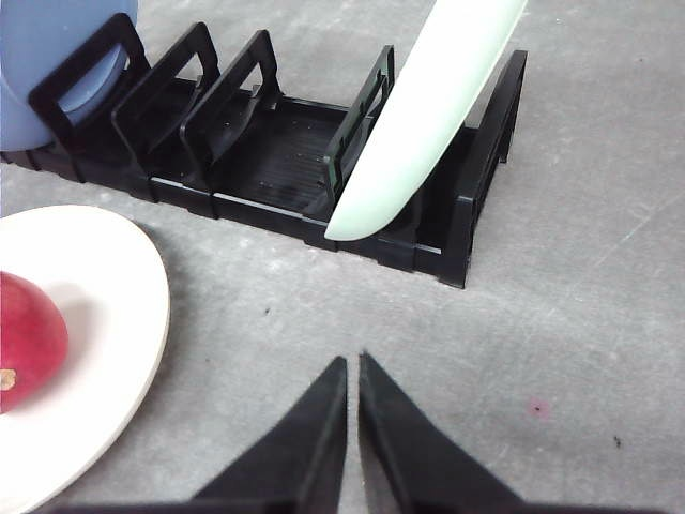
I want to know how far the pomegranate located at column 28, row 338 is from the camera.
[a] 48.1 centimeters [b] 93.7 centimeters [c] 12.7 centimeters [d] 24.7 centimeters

[d] 24.7 centimeters

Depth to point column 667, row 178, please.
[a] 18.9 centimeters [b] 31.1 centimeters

[b] 31.1 centimeters

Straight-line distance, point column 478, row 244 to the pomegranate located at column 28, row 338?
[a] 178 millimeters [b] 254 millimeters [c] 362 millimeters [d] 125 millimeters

[b] 254 millimeters

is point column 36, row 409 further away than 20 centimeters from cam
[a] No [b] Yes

[b] Yes

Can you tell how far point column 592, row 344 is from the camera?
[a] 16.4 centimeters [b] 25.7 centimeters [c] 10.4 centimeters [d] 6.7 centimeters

[b] 25.7 centimeters

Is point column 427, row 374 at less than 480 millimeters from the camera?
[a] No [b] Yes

[b] Yes

